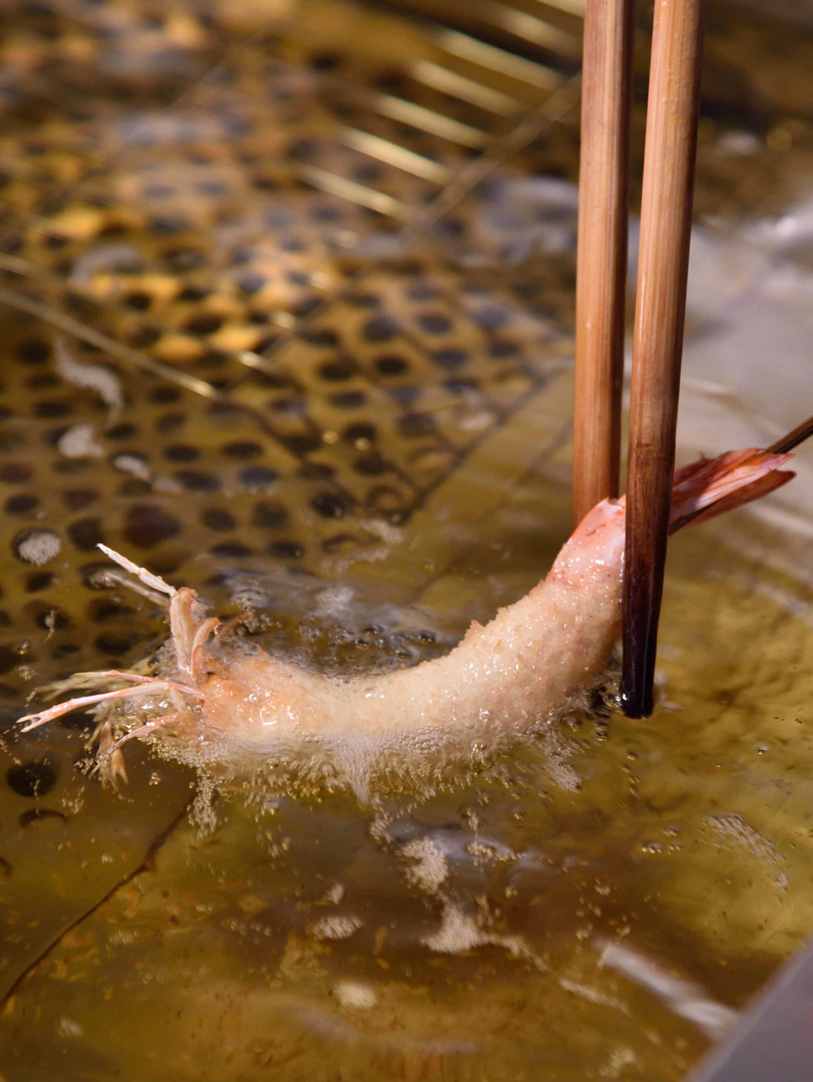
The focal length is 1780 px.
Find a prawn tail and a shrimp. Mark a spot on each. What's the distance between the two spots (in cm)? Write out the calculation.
Prawn tail: pixel (724, 484), depth ≈ 30.5 cm
Shrimp: pixel (426, 691), depth ≈ 31.5 cm
Offset across the image ≈ 6.3 cm
Depth offset = 31.5 − 30.5 = 1.0 cm
Straight-line distance = √(offset across the image² + depth offset²) = √(6.3² + 1.0²) = 6.4 cm
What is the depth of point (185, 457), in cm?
39.6
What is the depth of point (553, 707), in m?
0.32
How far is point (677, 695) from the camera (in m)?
0.34
